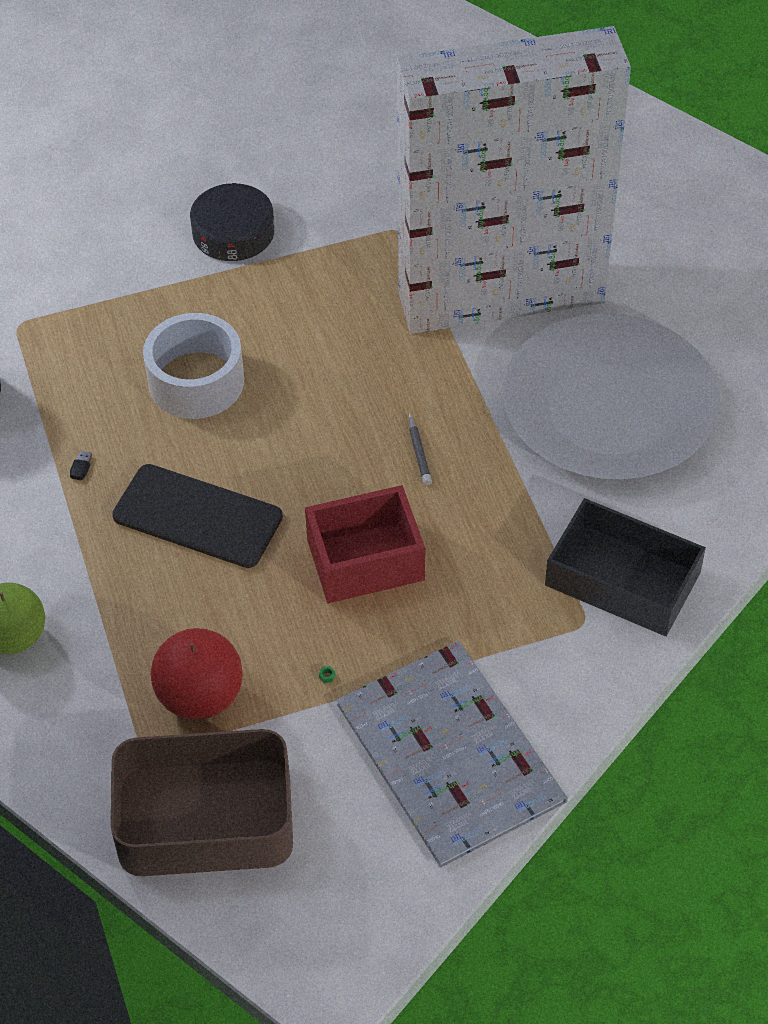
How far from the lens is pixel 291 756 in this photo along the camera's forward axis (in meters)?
1.693

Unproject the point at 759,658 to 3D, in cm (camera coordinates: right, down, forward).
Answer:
(50.0, 19.5, 265.6)

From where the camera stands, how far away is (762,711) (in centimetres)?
260.8

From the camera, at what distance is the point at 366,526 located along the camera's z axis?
182.4 cm

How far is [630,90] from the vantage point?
218.4cm

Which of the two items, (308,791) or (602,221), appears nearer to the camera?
(308,791)

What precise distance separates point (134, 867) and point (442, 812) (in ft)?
0.839

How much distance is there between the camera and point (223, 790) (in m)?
1.670

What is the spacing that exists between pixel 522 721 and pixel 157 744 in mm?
312

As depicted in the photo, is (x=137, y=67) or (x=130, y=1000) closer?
(x=137, y=67)

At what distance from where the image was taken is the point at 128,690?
173.3 cm

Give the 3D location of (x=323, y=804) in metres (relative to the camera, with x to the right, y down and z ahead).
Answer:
(-0.051, 0.244, 1.665)

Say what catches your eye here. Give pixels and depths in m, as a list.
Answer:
- can [232, 222]: 2.022 m
- bin [365, 544]: 1.819 m

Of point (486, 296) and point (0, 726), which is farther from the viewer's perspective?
point (486, 296)

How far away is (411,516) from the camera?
177.9 cm

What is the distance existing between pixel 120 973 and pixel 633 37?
6.072ft

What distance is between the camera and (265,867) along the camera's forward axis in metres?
1.630

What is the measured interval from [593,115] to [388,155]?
1.268ft
